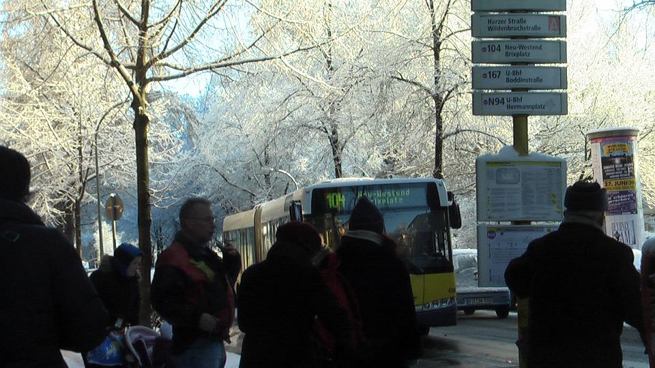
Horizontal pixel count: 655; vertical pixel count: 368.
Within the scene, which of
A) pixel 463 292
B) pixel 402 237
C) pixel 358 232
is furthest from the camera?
pixel 463 292

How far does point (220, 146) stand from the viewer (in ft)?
127

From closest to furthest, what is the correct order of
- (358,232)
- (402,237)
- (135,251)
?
(358,232) → (135,251) → (402,237)

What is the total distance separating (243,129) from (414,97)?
41.8 feet

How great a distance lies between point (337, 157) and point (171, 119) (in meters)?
6.15

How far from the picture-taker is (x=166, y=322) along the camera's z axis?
5945 mm

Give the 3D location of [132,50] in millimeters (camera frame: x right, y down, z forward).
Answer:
(-2732, -1874, 12695)

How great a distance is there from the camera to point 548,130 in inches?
1049

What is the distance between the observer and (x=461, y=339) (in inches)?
651

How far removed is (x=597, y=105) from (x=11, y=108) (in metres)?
16.4

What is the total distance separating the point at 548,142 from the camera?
26.7 metres

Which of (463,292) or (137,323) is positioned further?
(463,292)

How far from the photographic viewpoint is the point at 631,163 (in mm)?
17891

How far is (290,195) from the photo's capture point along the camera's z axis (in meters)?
18.3

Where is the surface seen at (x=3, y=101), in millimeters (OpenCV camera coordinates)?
(-7756, -1970, 21766)

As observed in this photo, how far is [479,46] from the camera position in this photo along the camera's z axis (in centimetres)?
786

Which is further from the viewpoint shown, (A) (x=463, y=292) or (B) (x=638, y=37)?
(A) (x=463, y=292)

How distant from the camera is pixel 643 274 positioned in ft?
19.4

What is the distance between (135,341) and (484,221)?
3.06m

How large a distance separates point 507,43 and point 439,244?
815 centimetres

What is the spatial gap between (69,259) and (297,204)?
42.8 feet

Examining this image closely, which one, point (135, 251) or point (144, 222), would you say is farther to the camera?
point (144, 222)

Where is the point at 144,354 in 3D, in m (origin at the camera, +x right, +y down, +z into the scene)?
(-1.35, 1.26, 6.73)
